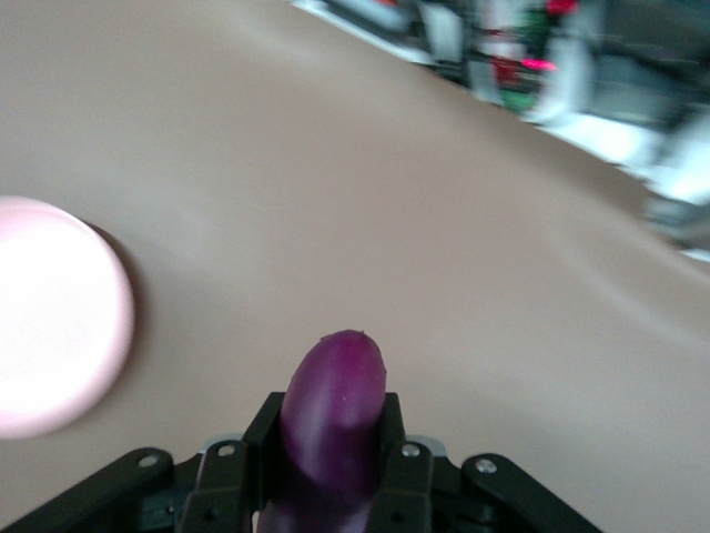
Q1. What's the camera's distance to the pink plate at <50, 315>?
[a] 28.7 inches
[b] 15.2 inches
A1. b

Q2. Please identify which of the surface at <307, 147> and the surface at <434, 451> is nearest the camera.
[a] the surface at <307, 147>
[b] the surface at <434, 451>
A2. b

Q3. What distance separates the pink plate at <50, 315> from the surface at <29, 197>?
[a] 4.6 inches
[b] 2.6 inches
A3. a

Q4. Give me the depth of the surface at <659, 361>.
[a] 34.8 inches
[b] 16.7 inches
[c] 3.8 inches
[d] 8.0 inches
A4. b

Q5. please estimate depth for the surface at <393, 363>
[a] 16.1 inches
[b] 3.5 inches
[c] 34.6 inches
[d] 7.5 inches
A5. a

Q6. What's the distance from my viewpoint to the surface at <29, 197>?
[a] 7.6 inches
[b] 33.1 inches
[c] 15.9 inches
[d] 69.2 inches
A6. c

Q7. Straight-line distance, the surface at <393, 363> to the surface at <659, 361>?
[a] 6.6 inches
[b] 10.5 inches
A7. b

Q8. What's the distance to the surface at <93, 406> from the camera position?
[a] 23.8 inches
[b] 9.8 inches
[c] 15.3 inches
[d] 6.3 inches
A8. c

